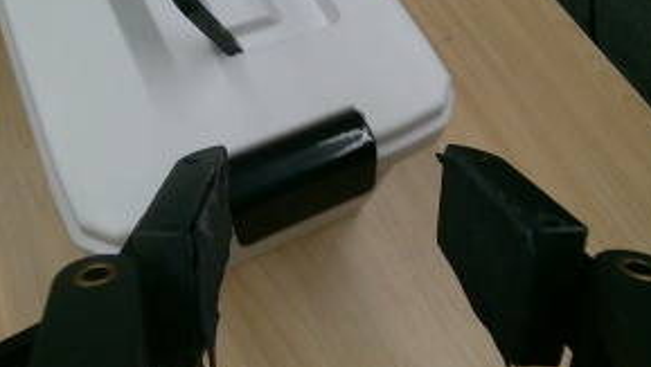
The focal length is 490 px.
Question: What is the distance between the camera and the surface at column 370, row 352 (m)? A rough figure will do.
Answer: Along the camera's viewing axis, the surface at column 370, row 352 is 0.31m out.

Question: Give the depth of the surface at column 393, row 332 relative to the camera. [m] A rough figure will do.
Answer: Measured from the camera, the surface at column 393, row 332 is 0.32m away.

Question: does the surface at column 625, row 37 sit further than 2m away from the lens
Answer: no

Question: What's the camera depth reading for the surface at column 616, row 212 (m)? A rough figure will do.
Answer: The camera's distance to the surface at column 616, row 212 comes out to 0.38m.

